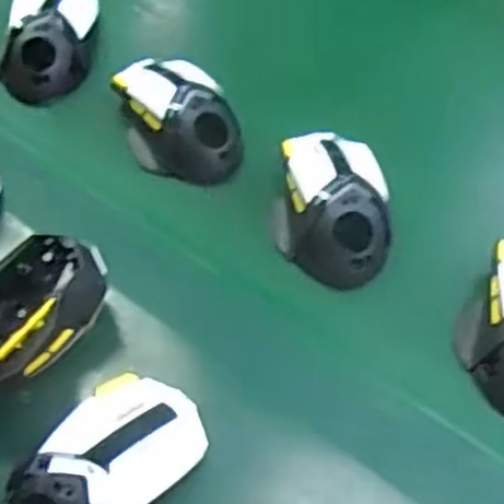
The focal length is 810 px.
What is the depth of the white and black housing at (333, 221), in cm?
52.2
